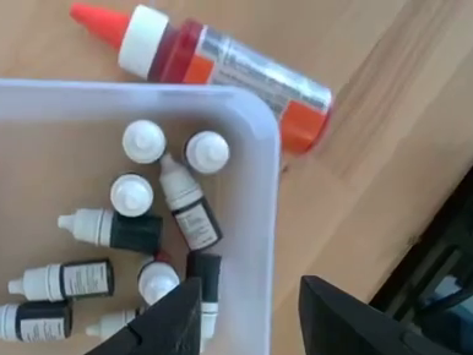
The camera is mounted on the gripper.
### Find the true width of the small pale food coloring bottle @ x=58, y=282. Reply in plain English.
My estimate is 1.7 cm.

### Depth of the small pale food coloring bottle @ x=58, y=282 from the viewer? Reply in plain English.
I'd estimate 18.4 cm.

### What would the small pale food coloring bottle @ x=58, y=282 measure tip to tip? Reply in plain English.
Approximately 5.1 cm.

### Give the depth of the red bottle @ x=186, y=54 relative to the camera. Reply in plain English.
I'd say 16.5 cm.

